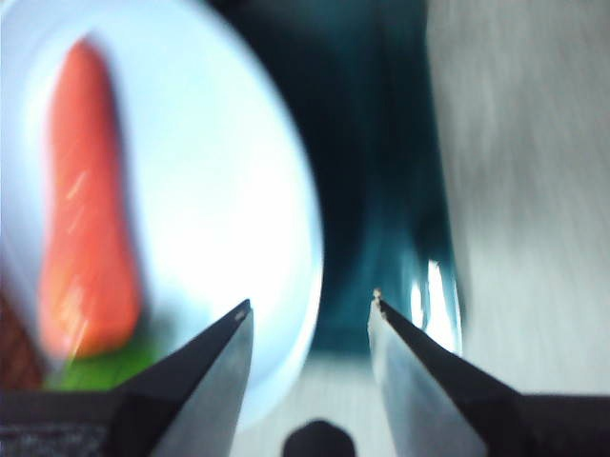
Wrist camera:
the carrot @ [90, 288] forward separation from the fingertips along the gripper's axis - 0.063m
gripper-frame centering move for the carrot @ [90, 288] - 0.098m to the left, then 0.021m down
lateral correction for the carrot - Left
